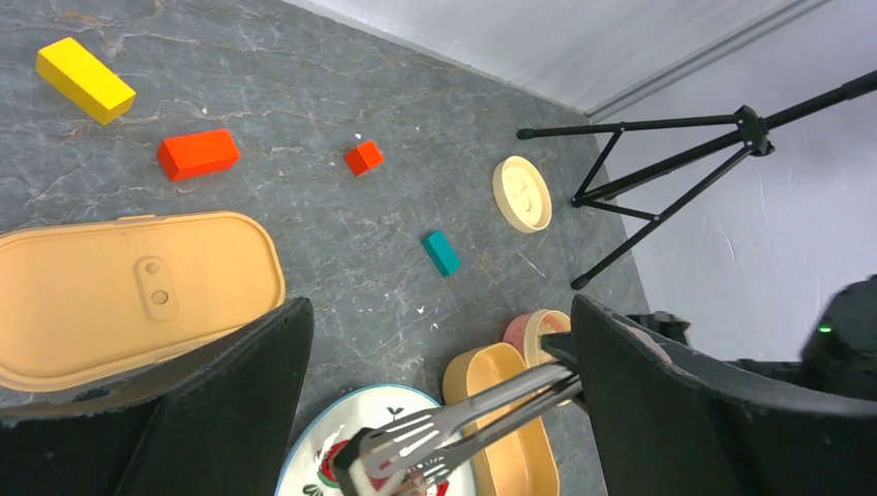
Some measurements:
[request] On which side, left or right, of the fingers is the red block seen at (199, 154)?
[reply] Left
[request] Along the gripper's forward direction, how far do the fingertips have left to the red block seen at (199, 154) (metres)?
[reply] 0.195 meters
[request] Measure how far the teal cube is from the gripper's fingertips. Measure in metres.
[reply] 0.362 meters
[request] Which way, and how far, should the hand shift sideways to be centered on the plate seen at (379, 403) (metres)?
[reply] 0.057 meters left
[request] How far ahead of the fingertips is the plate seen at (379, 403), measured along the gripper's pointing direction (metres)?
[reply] 0.067 meters
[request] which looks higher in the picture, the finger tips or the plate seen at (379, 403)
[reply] The finger tips
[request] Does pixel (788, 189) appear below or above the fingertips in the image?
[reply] Above
